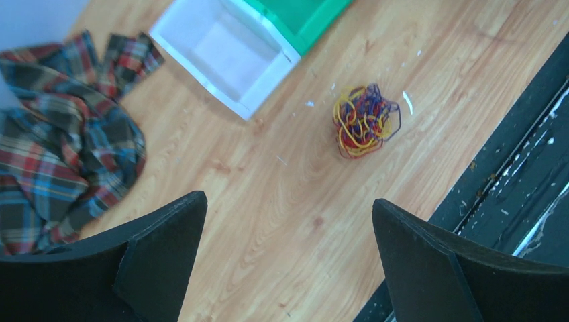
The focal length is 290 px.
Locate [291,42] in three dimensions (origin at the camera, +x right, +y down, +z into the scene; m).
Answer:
(0.003, -0.165, 0.392)

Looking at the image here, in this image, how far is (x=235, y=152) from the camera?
451mm

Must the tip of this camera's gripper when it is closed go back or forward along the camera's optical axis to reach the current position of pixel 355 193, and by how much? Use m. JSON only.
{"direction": "forward", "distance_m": 0.257}

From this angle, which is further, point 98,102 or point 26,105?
point 26,105

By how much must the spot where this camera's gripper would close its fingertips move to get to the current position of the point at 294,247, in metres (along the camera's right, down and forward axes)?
(0.007, 0.103, 0.270)

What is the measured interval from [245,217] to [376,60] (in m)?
0.298

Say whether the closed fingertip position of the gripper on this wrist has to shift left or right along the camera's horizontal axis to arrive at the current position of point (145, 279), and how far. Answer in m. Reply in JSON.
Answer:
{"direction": "left", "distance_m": 0.044}

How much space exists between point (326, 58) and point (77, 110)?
0.412 m

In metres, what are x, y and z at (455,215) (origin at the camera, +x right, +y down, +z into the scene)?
(0.219, 0.068, 0.381)

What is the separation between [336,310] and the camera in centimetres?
39.9

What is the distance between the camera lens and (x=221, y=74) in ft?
1.522

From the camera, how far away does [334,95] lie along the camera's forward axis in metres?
0.424

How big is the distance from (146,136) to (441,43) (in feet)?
1.563

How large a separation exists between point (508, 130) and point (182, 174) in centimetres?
47.3

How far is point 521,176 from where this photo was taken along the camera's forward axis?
14.31 inches

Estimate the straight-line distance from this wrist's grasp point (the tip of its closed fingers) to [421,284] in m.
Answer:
0.074

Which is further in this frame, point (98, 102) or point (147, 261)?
point (98, 102)

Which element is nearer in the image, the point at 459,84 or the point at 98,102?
the point at 459,84

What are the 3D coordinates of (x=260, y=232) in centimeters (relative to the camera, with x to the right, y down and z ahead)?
(-4.4, 10.2, 43.2)

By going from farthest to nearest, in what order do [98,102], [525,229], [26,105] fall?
1. [26,105]
2. [98,102]
3. [525,229]

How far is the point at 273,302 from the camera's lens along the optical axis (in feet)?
1.377

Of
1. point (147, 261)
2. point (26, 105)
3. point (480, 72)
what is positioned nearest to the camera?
point (147, 261)

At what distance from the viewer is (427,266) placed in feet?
0.291

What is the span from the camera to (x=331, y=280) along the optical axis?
15.92 inches

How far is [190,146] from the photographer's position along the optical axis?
46.9 centimetres

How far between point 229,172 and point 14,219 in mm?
355

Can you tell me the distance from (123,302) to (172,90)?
1.521 ft
